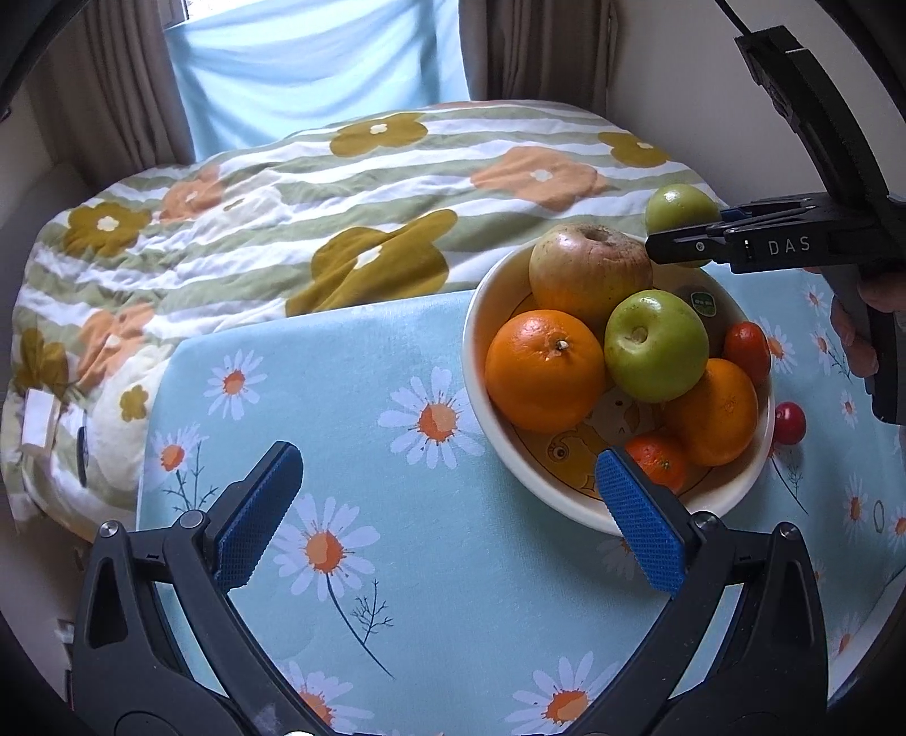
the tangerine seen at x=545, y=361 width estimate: 56mm.
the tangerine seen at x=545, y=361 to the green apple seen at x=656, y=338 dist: 50mm.
